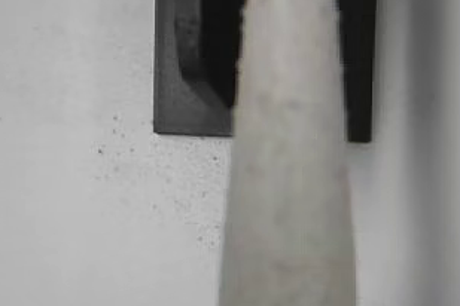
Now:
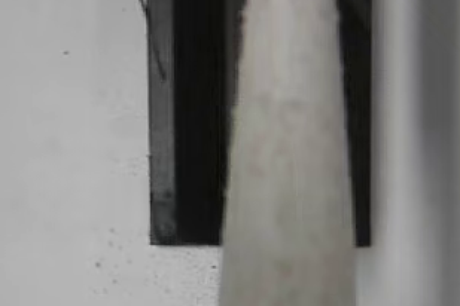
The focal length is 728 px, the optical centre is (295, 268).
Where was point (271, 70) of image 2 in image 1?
moved
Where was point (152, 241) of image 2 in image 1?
[155, 129]
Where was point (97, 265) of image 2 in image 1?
[99, 152]
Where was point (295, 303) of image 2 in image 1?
moved
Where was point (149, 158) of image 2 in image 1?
[154, 45]
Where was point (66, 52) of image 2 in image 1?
out of view
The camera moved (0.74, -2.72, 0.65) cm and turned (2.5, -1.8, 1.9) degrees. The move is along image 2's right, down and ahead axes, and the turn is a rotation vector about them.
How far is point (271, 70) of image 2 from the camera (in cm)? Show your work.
Match in image 1: it moved, so can't triangulate
Estimated depth ≈ 9.1 cm
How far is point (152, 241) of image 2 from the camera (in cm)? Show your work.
Match in image 1: (155, 129)
Lens distortion: small
With the camera's turn undone = (155, 129) rotated by (-2.5, 1.8, -1.9) degrees = (176, 167)
Shift in y = 167 - 241 = -74 px
Pixels from centre = 167 - 268 = -101 px
Depth = (focal length * move down - pixels from centre * move ahead) / shift = (728 * (-2.72) - (-101) * 0.65) / (-74) = (-1980.16 - (-65.65)) / (-74) = -1914.51 / (-74) = 25.9 cm
